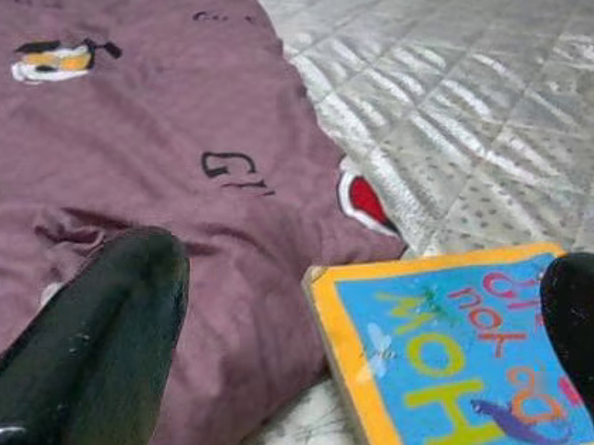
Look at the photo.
Q: Is the spot at (407,131) set back farther from the camera than the spot at (295,346)?
A: Yes
Q: Next: the spot at (139,370) or the spot at (437,211), which is closer to the camera? Tell me briefly.
A: Pretty sure it's the spot at (139,370).
Q: How far off is the spot at (485,231) from whoever took this picture? Tell me briefly.
A: The camera is 44.3 cm from the spot at (485,231).
Q: checking depth order, the spot at (499,46) or the spot at (431,240) nearer the camera? Tell me briefly.
A: The spot at (431,240) is nearer the lens.
Q: dist the spot at (407,131) to the spot at (295,346)? Tell me briefly.
A: About 32.8 cm.
